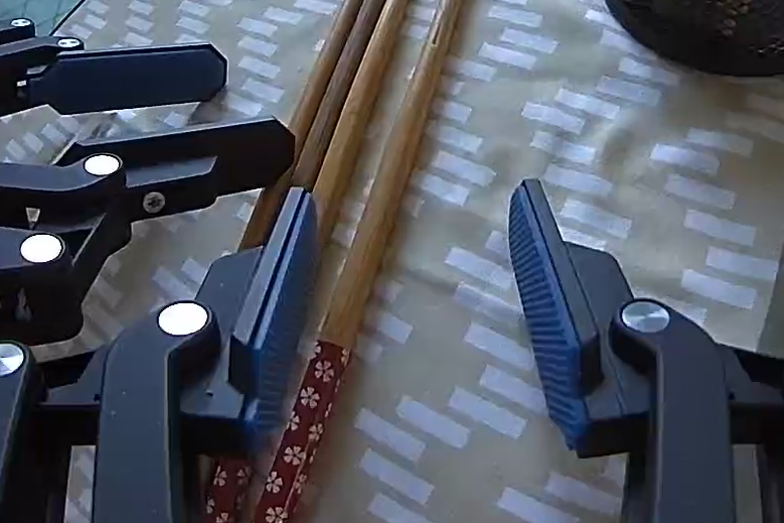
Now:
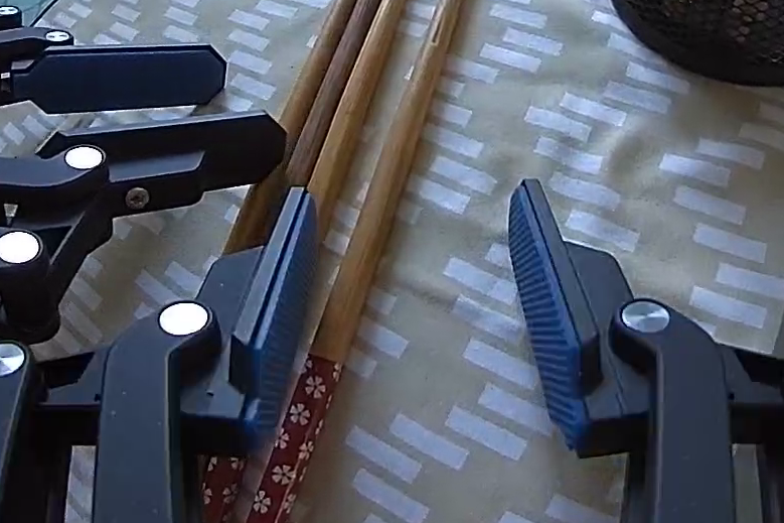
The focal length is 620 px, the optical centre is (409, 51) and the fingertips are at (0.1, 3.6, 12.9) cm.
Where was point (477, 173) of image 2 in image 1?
[476, 166]
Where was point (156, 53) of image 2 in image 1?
[160, 54]
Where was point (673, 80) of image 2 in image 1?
[664, 73]
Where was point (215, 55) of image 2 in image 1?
[217, 54]
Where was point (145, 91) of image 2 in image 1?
[151, 90]
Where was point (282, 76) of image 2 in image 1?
[290, 80]
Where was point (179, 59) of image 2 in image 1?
[182, 59]
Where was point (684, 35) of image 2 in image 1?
[673, 30]
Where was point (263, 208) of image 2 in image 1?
[272, 207]
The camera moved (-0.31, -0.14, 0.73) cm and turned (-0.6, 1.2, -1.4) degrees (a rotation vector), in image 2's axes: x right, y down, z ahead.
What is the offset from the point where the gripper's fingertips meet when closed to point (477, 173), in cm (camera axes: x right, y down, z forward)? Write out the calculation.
Same point in image 1: (476, 166)
Lens distortion: small
Corrected for the turn = (476, 166) rotated by (0.6, -1.2, 1.4) degrees = (460, 161)
Parallax in x = 460 - 477 = -17 px
Pixels from centre = 460 - 409 = 51 px
Depth = (focal length × move right - pixels from centre × move ahead) / parallax = (620 × (-0.31) - 51 × 0.73) / (-17) = (-192.2 - 37.23) / (-17) = -229.43 / (-17) = 13.5 cm
Right of the camera = (x - centre x) × depth / focal length = (477 - 409) × 13.5 / 620 = 1.5 cm
Down from the camera = (y - centre y) × depth / focal length = (173 - 51) × 13.5 / 620 = 2.7 cm
Offset = (right, down, depth) - fingertips = (1.5, 2.7, 13.5) - (0.1, 3.6, 12.9) = (1.4, -0.9, 0.6) cm
Would the fingertips close on that exact spot? maybe
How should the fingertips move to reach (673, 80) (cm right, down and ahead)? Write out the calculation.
Same point in image 1: (664, 73)
Lens distortion: noticeable, but triangulation still works here
Corrected for the turn = (664, 73) rotated by (0.6, -1.2, 1.4) degrees = (648, 72)
Parallax in x = 648 - 673 = -25 px
Pixels from centre = 648 - 409 = 239 px
Depth = (focal length × move right - pixels from centre × move ahead) / parallax = (620 × (-0.31) - 239 × 0.73) / (-25) = (-192.2 - 174.47) / (-25) = -366.67 / (-25) = 14.7 cm
Right of the camera ≈ 6.6 cm
Down from the camera ≈ 0.7 cm
Offset = (right, down, depth) - fingertips = (6.6, 0.7, 14.7) - (0.1, 3.6, 12.9) = (6.5, -2.9, 1.8) cm
Would the fingertips close on that exact spot? no
